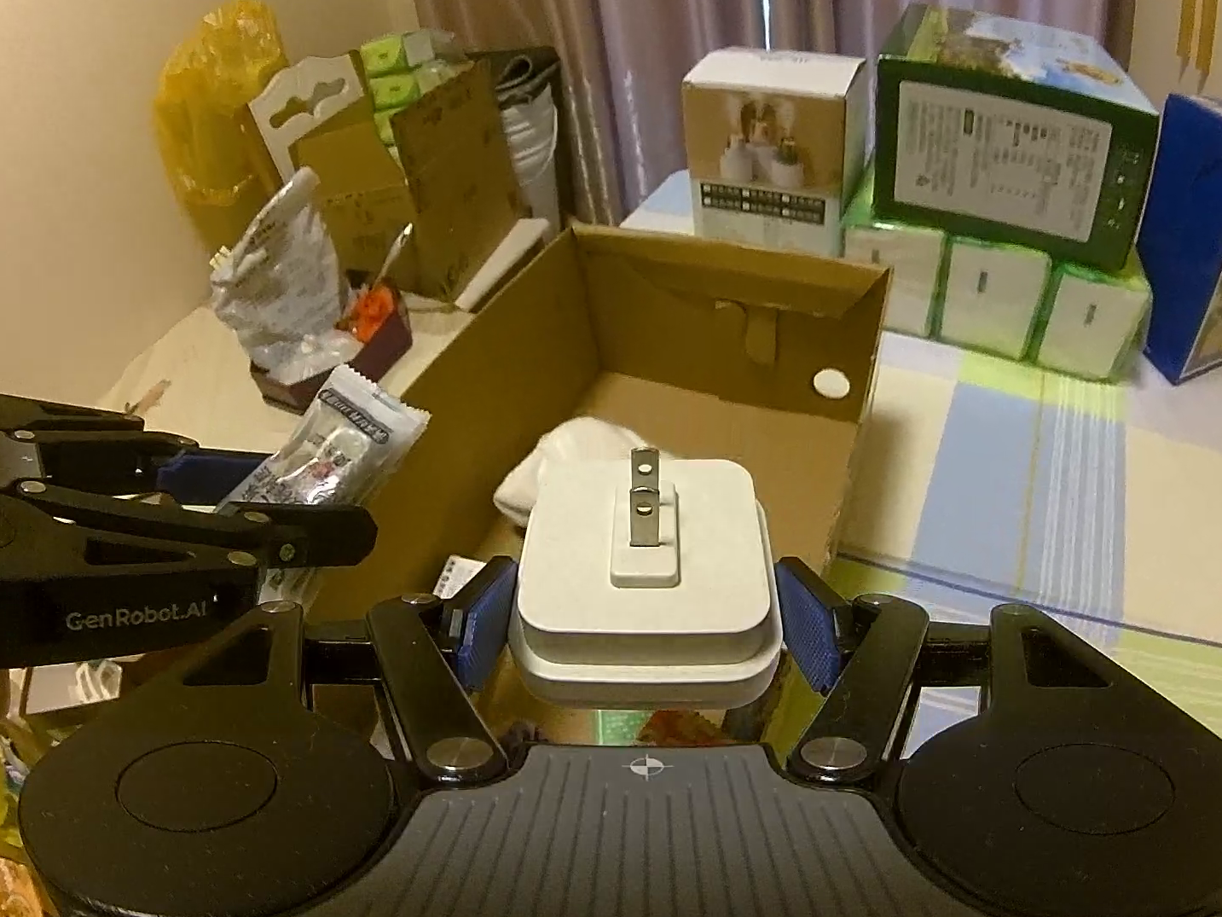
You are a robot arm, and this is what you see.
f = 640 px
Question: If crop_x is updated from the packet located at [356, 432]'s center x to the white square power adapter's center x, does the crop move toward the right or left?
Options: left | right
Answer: right

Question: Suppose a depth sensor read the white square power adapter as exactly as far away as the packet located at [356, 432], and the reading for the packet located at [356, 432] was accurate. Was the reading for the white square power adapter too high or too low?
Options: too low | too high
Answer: too high

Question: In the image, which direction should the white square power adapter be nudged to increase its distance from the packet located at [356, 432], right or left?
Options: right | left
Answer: right

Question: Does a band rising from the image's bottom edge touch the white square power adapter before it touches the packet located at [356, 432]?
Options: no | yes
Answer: yes

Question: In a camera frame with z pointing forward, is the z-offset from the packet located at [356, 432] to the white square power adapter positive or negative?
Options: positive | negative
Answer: negative

